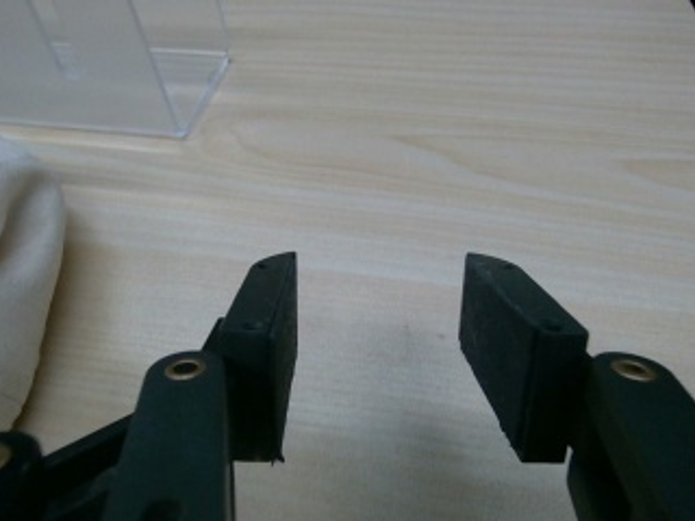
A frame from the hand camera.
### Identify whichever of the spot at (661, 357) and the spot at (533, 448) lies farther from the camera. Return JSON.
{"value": "spot at (661, 357)"}

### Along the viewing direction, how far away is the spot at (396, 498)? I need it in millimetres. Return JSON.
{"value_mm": 111}

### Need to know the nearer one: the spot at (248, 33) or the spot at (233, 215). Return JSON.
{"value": "spot at (233, 215)"}

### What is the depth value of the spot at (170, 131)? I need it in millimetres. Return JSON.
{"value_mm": 189}

